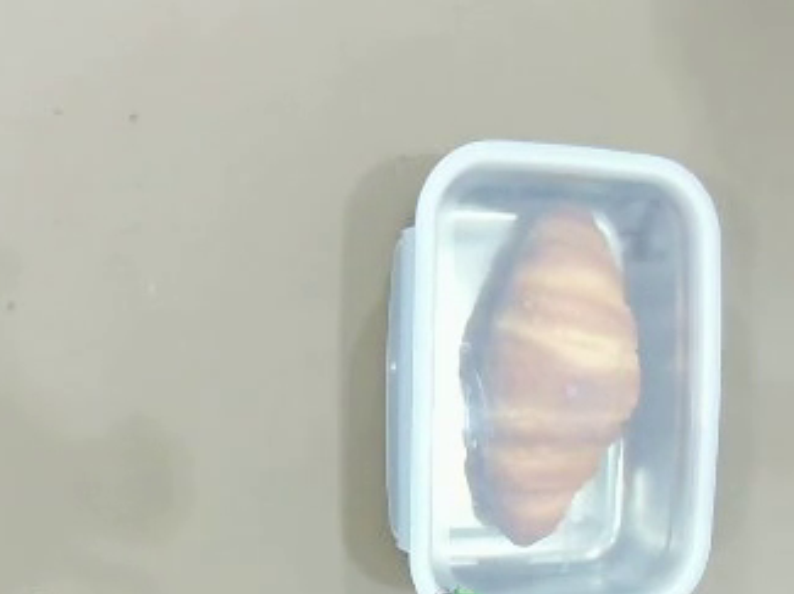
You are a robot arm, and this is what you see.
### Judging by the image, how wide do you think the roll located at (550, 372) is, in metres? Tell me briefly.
Best guess: 0.079 m.

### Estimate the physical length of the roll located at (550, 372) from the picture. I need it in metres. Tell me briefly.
close to 0.136 m

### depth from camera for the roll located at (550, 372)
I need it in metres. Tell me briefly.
0.383 m from the camera.

